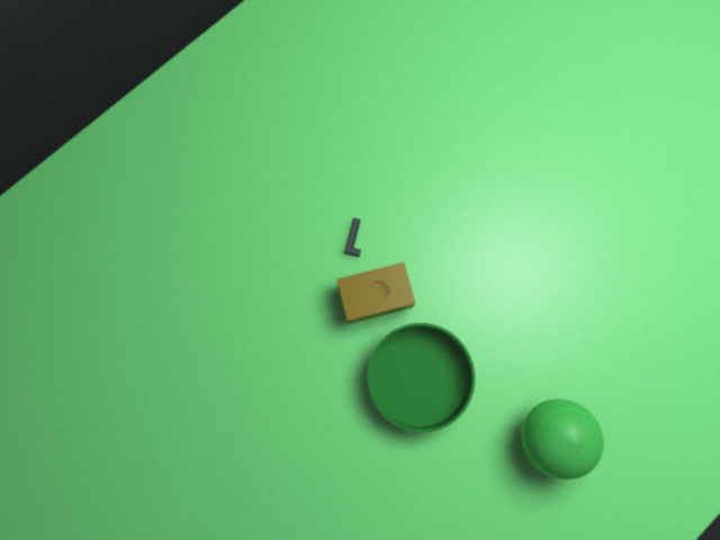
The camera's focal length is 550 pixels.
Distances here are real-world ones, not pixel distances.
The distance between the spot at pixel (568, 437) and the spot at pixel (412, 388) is 14.0 cm.
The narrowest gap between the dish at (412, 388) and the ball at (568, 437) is 4.8 cm.
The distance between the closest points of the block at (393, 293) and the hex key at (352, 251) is 2.0 cm.
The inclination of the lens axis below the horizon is 79°.
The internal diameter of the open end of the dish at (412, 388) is 9.1 cm.
